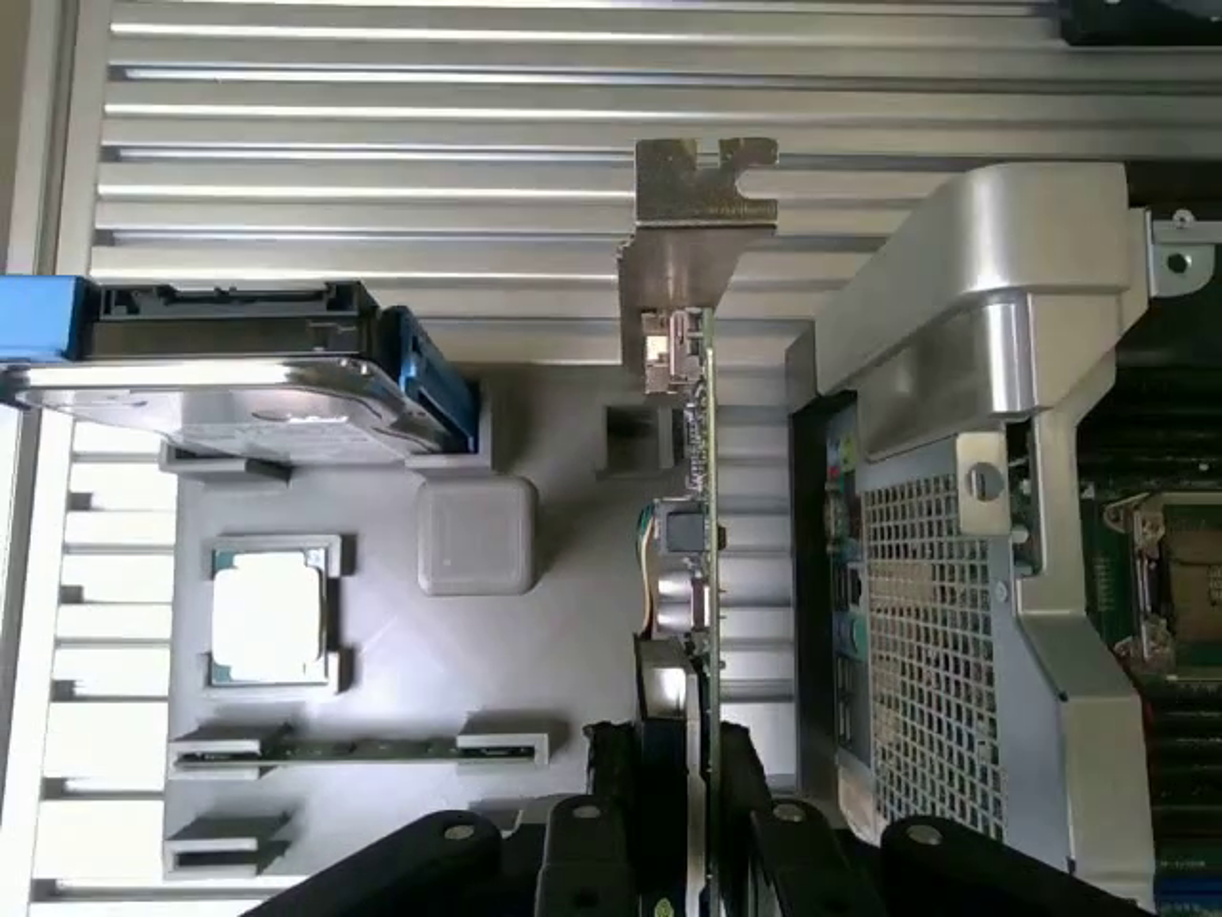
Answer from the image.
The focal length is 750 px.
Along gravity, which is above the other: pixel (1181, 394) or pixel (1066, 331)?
pixel (1066, 331)
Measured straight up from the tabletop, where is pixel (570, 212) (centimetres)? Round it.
0
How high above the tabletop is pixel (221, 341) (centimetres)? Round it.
15
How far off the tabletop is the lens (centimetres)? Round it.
33
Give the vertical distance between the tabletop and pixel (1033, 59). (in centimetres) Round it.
0
